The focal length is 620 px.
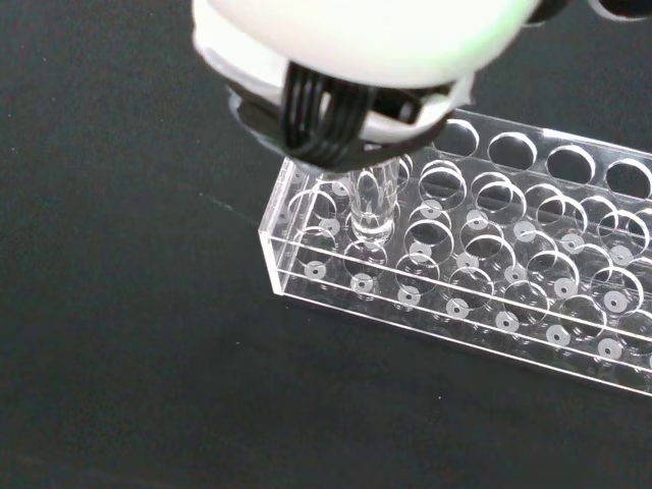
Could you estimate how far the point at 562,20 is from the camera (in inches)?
14.52

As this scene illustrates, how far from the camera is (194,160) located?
33.7 centimetres

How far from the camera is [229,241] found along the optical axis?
1.043 feet

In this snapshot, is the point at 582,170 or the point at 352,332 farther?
the point at 582,170

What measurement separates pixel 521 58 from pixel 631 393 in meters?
0.192

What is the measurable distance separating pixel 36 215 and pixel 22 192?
1.7 cm

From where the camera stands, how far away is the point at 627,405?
284 millimetres

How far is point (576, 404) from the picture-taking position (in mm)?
284

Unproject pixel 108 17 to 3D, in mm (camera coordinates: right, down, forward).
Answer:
(-131, -136, 375)

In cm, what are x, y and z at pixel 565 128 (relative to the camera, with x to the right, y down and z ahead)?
(12.8, -6.3, 34.0)

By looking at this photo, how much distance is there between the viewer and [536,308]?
29.5cm

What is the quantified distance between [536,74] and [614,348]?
0.159 metres

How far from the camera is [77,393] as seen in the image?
0.290m

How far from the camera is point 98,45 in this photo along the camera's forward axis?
14.45 inches

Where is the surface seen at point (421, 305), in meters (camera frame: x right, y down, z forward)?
(0.044, 0.029, 0.299)

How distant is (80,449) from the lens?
28.1 centimetres

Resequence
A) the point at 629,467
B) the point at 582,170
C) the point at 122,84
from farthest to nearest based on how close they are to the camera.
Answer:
the point at 122,84 → the point at 582,170 → the point at 629,467

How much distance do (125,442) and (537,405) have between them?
186 millimetres

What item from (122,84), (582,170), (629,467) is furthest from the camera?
(122,84)

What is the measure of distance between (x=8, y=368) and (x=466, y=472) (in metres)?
0.215

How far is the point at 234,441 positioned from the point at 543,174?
203 mm

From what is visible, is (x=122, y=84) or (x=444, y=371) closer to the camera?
(x=444, y=371)
